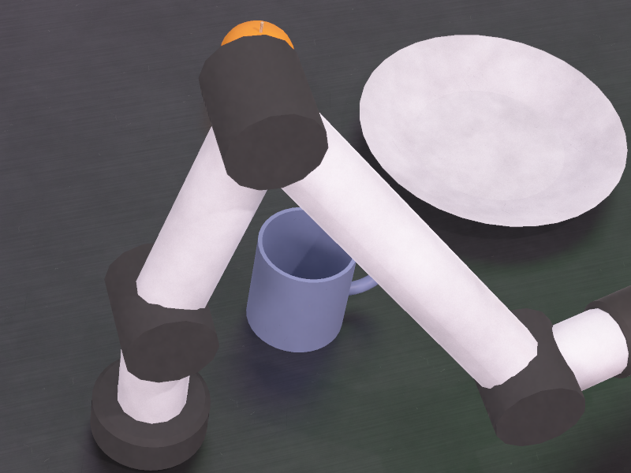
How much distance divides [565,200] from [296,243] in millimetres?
244

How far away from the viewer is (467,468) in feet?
4.206

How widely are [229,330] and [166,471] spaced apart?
0.443 feet

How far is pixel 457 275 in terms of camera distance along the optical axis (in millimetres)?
1132

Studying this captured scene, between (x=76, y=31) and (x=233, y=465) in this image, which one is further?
(x=76, y=31)

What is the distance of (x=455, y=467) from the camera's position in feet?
4.205

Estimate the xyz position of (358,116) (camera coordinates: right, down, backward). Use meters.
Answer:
(0.036, -0.100, -1.511)

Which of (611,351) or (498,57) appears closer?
(611,351)

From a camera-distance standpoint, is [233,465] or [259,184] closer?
[259,184]

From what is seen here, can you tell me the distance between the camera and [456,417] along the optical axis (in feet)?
4.303

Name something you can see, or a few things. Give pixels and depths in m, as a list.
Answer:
- plate (493, 130): 1.515 m

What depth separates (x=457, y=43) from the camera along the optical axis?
1.556 m

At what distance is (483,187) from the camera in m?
1.469

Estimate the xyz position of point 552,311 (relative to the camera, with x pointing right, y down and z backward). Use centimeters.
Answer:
(18.2, 5.8, -139.3)

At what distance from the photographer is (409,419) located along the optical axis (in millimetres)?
1304

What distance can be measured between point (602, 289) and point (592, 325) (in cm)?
21.0

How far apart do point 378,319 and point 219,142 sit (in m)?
0.358

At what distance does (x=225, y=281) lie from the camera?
53.92 inches
